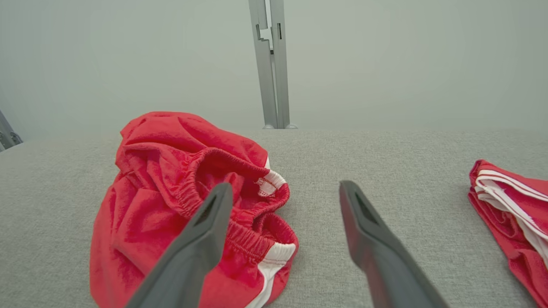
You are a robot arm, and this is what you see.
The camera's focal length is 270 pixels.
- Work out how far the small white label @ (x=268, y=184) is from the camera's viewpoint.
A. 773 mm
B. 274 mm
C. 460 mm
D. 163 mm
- B.
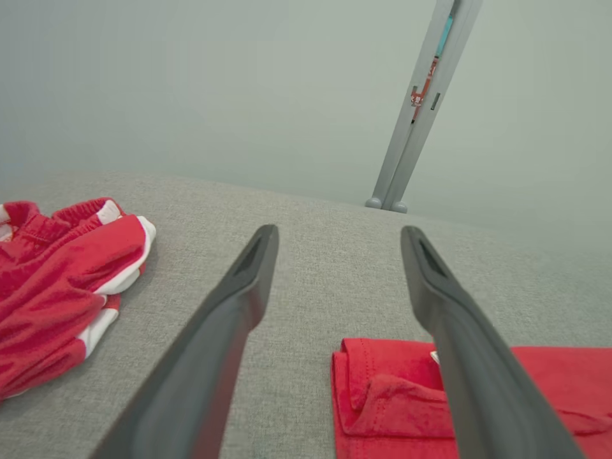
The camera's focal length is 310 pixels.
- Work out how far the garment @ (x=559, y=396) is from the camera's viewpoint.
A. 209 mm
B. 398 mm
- A.
